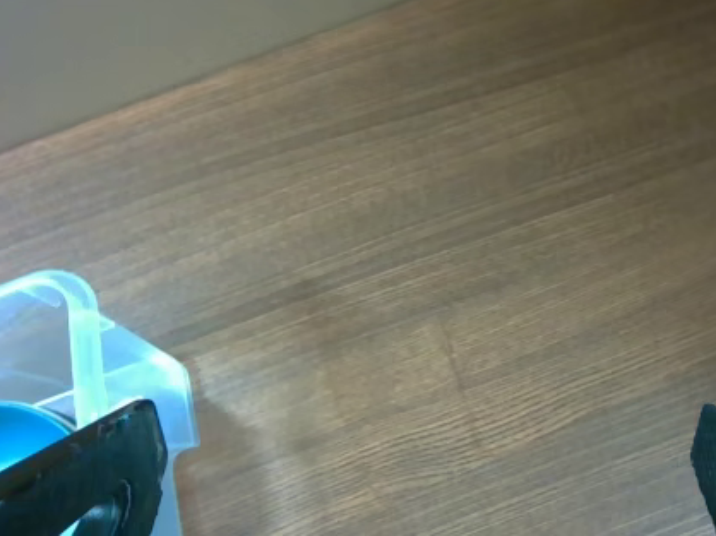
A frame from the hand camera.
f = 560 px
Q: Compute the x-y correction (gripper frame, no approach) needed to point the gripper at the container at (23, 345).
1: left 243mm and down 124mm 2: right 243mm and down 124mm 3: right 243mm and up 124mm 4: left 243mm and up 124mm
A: 1
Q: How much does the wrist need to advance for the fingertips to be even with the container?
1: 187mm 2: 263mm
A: 1
